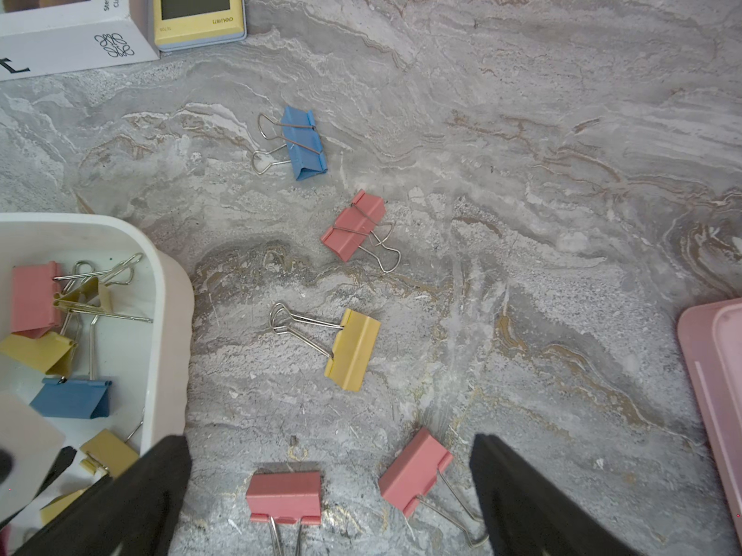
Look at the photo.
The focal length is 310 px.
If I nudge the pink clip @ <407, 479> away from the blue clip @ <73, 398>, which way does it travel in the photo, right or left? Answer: right
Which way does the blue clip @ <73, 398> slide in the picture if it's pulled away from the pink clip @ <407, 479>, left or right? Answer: left
